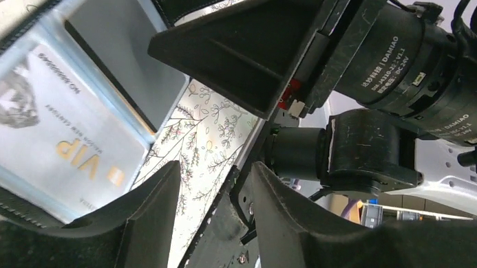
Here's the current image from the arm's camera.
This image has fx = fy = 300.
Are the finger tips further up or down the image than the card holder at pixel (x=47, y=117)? down
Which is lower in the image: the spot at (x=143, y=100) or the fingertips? the fingertips
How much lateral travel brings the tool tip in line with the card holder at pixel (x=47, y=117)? left by 8.1 centimetres
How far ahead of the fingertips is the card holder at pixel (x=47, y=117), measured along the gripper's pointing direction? approx. 1.3 centimetres
